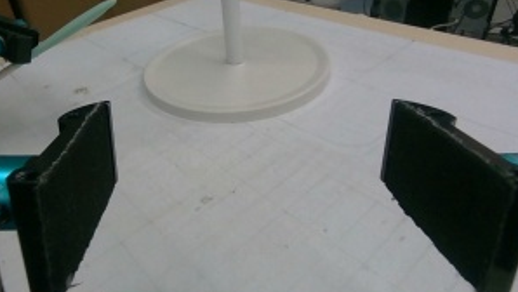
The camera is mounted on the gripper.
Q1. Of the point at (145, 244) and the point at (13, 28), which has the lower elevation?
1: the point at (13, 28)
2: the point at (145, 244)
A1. 2

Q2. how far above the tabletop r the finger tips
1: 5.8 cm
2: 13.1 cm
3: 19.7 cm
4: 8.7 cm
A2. 2

